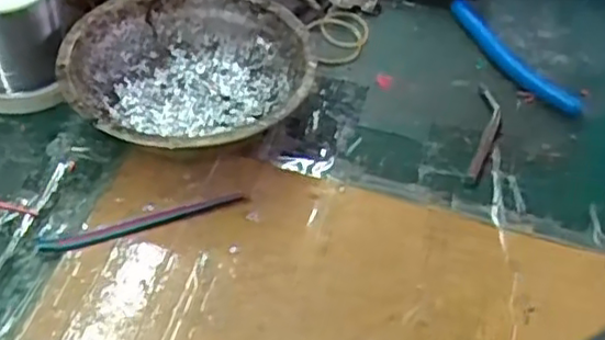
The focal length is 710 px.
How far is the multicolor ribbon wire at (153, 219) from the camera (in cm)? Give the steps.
Endpoints: (38, 249), (247, 197)
Physical size ≈ 9.9 cm
Size in the image = √((247 - 38)² + (249 - 197)²) = 215 px
Depth = focal length · physical size / size in the image = 710 · 9.9 / 215 = 32.7 cm
